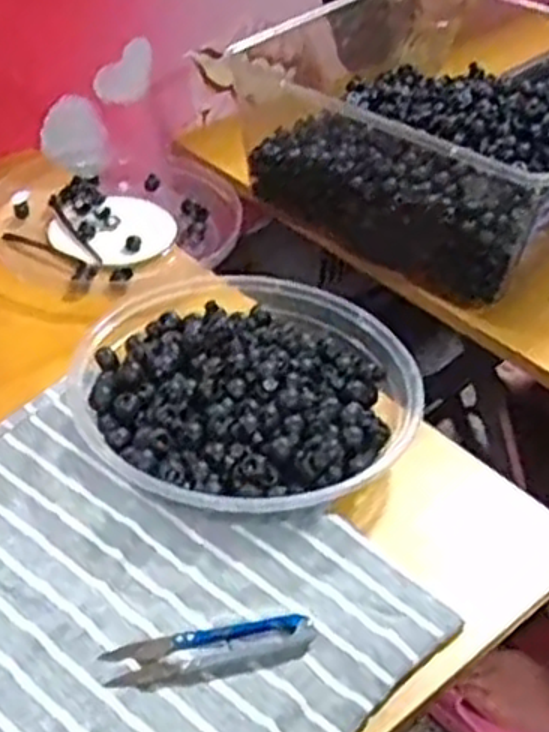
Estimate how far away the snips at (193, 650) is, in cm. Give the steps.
Edges: (111, 672), (315, 634)
Actual span ~ 10.0 cm
Apparent span = sqrt((315 - 111)**2 + (672 - 634)**2) = 208 px
Focal length ~ 940 px
Distance = focal length * actual span / apparent span = 940 * 10.0 / 208 = 45.2 cm
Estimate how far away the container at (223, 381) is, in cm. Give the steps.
Edges: (67, 395), (424, 395)
Actual span ~ 21.8 cm
Apparent span = 424 - 67 = 357 px
Distance = focal length * actual span / apparent span = 940 * 21.8 / 357 = 57.4 cm
